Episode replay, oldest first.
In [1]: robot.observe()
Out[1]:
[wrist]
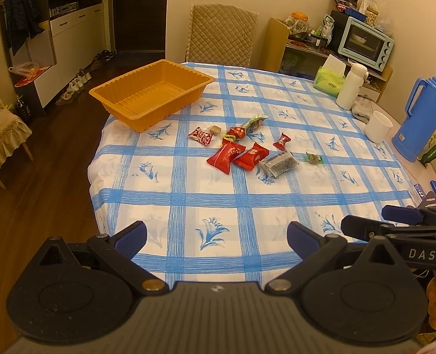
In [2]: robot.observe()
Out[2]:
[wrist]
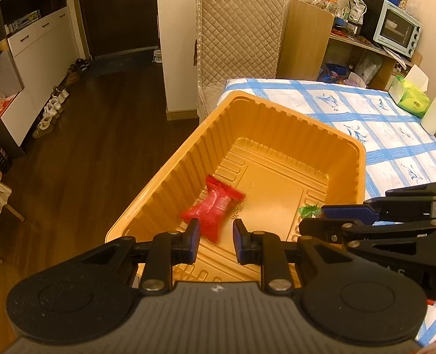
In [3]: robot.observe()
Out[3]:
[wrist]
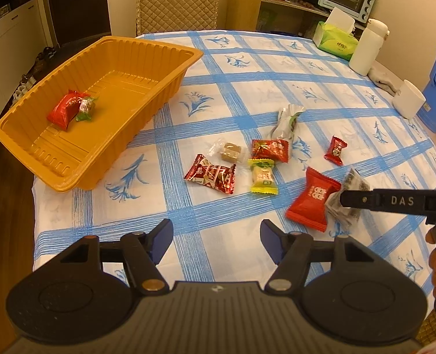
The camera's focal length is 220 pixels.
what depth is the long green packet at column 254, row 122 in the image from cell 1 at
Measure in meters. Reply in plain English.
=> Judging by eye, the long green packet at column 254, row 122 in the image from cell 1 is 0.50 meters from the camera.
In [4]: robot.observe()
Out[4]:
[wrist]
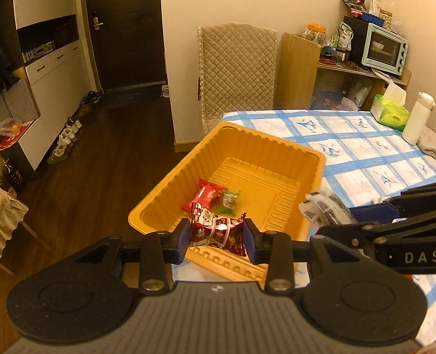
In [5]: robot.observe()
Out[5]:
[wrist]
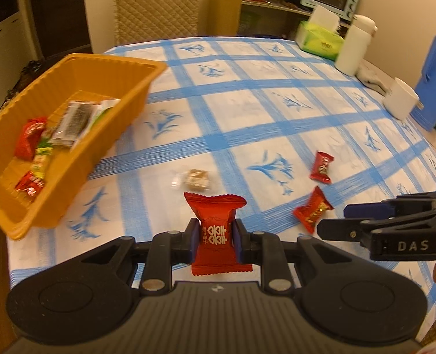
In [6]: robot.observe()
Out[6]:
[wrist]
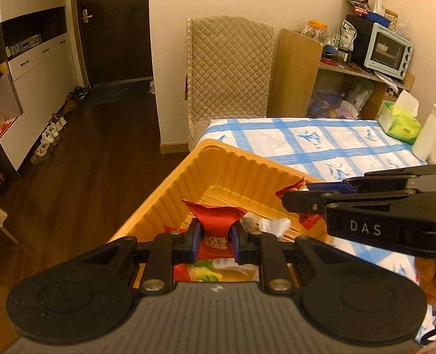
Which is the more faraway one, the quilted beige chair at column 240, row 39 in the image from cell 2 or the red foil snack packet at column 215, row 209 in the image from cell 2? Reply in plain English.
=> Of the quilted beige chair at column 240, row 39 in the image from cell 2 and the red foil snack packet at column 215, row 209 in the image from cell 2, the one sitting further away is the quilted beige chair.
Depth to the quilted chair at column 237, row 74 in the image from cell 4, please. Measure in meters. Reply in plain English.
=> From where the picture was taken, the quilted chair at column 237, row 74 in the image from cell 4 is about 1.07 meters away.
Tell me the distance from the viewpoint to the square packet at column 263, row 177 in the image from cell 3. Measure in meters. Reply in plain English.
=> The distance from the camera to the square packet at column 263, row 177 in the image from cell 3 is 0.24 meters.
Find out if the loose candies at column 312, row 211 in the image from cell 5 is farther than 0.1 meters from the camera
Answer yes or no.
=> yes
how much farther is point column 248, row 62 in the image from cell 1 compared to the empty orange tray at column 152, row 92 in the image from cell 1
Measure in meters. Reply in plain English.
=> The distance from the camera to point column 248, row 62 in the image from cell 1 exceeds that to the empty orange tray at column 152, row 92 in the image from cell 1 by 0.71 meters.
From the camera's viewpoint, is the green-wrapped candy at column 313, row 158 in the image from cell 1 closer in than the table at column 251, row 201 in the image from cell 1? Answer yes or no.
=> no
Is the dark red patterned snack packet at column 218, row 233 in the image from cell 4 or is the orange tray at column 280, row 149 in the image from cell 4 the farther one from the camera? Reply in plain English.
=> As for the dark red patterned snack packet at column 218, row 233 in the image from cell 4 and the orange tray at column 280, row 149 in the image from cell 4, the farther away is the orange tray.
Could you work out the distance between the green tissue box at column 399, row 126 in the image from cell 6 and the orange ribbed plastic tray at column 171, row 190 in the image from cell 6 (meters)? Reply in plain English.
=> The vector from the green tissue box at column 399, row 126 in the image from cell 6 to the orange ribbed plastic tray at column 171, row 190 in the image from cell 6 has a length of 0.68 meters.
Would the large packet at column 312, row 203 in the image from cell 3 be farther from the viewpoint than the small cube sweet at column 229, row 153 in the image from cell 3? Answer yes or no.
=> no
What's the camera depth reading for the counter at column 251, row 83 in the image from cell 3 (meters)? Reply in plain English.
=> Measured from the camera, the counter at column 251, row 83 in the image from cell 3 is 0.36 meters away.
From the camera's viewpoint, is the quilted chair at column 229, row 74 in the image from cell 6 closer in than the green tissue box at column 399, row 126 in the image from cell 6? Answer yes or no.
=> no
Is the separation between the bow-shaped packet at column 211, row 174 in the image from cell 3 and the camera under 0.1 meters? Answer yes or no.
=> no
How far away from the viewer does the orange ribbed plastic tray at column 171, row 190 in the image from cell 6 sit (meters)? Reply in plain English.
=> The orange ribbed plastic tray at column 171, row 190 in the image from cell 6 is at a depth of 0.26 meters.
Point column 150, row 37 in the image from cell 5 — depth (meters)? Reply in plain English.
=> The distance between the lens and point column 150, row 37 in the image from cell 5 is 0.90 meters.
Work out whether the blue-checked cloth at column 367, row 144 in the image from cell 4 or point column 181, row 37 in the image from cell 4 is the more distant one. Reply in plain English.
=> Between the blue-checked cloth at column 367, row 144 in the image from cell 4 and point column 181, row 37 in the image from cell 4, the object deeper in the scene is point column 181, row 37 in the image from cell 4.
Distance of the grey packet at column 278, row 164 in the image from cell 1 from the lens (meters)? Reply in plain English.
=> The range from the camera to the grey packet at column 278, row 164 in the image from cell 1 is 0.42 meters.
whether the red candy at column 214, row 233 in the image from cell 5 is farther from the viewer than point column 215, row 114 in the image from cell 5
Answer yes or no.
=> no
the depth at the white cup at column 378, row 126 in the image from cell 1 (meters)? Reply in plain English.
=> The depth of the white cup at column 378, row 126 in the image from cell 1 is 0.53 meters.
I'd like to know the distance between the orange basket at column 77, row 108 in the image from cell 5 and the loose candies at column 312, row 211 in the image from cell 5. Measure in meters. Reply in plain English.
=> The 3D distance between the orange basket at column 77, row 108 in the image from cell 5 and the loose candies at column 312, row 211 in the image from cell 5 comes to 0.33 meters.
